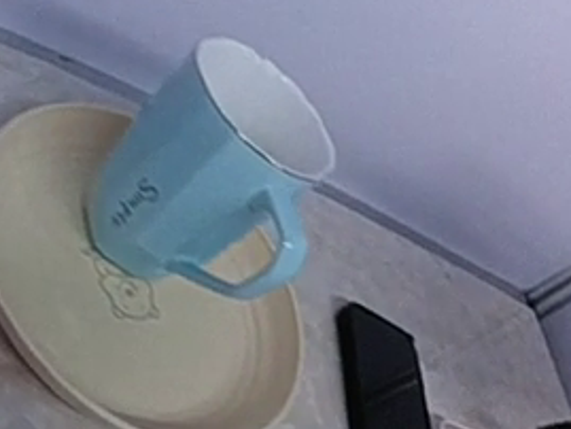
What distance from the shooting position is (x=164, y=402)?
34.5cm

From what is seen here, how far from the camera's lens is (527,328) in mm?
786

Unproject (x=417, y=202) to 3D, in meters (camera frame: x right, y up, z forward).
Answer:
(0.123, 0.012, 0.698)

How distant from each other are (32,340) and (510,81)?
443mm

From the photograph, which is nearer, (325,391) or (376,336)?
(325,391)

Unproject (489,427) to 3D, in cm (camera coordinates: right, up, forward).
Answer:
(17.1, -17.1, 58.9)

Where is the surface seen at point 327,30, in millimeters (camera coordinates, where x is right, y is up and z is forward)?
(31, 128, 516)

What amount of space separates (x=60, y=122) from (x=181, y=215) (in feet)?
0.318

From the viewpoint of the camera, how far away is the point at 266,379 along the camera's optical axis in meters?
0.392

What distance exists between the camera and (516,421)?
2.099 ft

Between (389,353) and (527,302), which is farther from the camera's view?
(527,302)

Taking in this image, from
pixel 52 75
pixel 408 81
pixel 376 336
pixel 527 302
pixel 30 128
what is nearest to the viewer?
pixel 30 128

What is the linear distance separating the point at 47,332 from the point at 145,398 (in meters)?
0.056

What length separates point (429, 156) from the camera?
648 mm

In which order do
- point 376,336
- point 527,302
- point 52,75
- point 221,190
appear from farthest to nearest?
1. point 527,302
2. point 376,336
3. point 52,75
4. point 221,190

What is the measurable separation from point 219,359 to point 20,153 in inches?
5.85

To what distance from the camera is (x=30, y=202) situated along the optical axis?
0.354 m

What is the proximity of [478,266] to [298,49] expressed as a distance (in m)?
0.381

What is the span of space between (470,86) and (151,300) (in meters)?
0.338

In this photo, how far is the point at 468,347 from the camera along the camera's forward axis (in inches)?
25.29

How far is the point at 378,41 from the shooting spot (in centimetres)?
53.4

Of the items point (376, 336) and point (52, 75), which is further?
point (376, 336)

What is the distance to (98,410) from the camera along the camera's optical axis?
28.3cm
